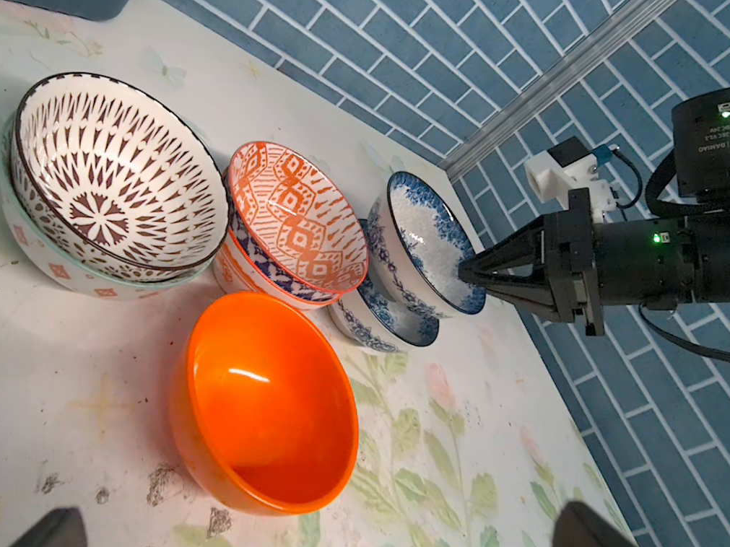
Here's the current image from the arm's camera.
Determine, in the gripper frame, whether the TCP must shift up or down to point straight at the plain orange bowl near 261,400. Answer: Down.
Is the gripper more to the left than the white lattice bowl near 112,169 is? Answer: No.
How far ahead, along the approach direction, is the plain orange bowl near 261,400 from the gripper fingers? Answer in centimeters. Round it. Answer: 16 centimeters.
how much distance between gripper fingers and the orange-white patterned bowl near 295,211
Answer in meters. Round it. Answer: 0.29 meters.
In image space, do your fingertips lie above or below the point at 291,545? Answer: Above.
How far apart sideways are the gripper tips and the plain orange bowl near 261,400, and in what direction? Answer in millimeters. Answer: Left 33 millimeters.
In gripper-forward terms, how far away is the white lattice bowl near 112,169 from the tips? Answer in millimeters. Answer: 216 millimeters.
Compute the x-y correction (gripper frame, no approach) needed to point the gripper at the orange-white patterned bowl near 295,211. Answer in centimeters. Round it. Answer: Left 2 centimeters / down 7 centimeters.
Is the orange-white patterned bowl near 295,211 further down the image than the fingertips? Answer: No.
